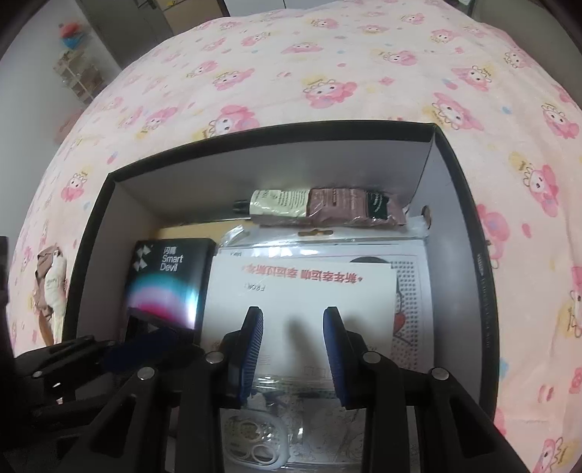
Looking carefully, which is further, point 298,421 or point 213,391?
point 298,421

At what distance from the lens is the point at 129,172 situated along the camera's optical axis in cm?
18.2

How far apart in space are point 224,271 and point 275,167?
3.60 inches

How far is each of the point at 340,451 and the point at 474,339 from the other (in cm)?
10.8

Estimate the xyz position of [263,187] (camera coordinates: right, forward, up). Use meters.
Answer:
(-0.024, 0.202, 0.043)

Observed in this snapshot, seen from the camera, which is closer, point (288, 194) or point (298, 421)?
point (298, 421)

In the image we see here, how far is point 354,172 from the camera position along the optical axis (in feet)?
0.58

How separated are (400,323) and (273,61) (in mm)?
485

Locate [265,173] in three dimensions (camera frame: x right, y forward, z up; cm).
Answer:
(-2.1, 18.7, 5.2)

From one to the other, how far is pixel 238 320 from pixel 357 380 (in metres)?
0.11

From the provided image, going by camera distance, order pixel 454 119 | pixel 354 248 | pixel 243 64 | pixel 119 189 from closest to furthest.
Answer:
pixel 354 248 < pixel 119 189 < pixel 454 119 < pixel 243 64

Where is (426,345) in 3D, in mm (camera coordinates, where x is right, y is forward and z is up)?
(93, 128, -72)

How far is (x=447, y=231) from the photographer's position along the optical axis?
13.3 cm

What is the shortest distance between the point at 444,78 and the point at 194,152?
1.349 feet

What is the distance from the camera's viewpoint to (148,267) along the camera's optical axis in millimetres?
198

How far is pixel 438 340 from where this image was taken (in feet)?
0.41

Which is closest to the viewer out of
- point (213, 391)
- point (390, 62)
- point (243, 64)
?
point (213, 391)

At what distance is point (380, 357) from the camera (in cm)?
7.4

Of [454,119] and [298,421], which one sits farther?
[454,119]

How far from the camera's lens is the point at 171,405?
0.06 m

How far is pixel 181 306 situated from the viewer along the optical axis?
174 mm

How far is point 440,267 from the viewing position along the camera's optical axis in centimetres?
14.3

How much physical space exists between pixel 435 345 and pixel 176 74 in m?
0.74
